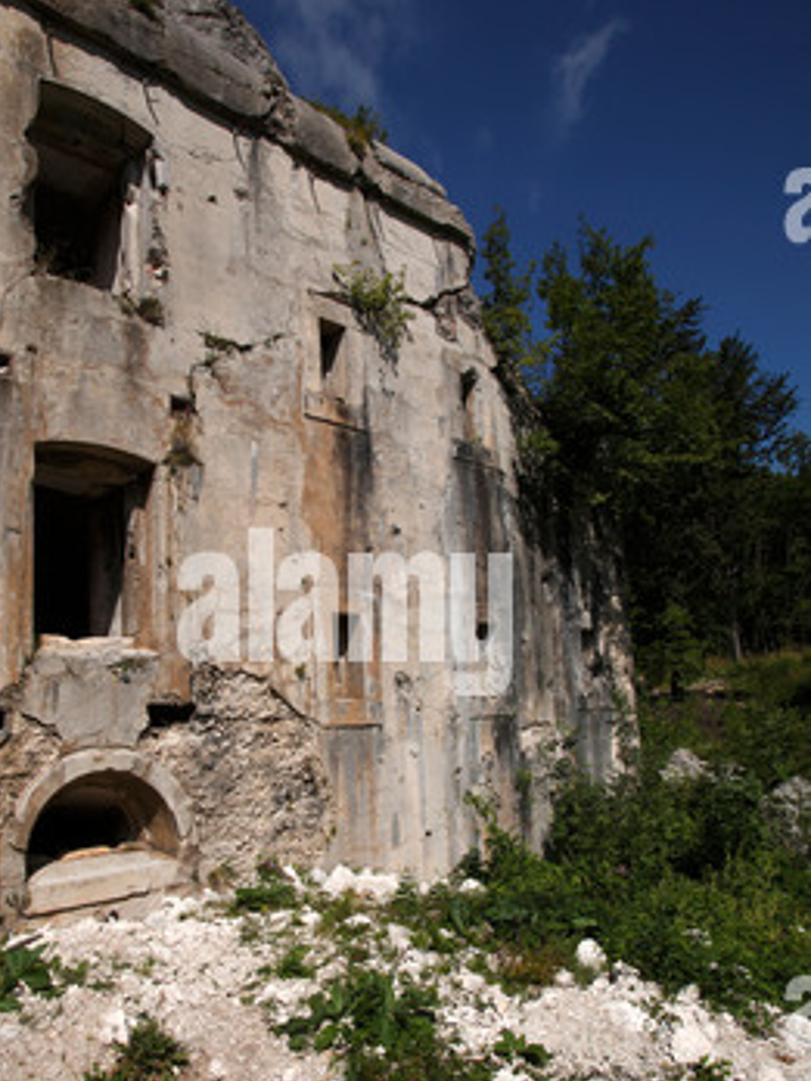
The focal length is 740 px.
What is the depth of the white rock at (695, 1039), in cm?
434.8
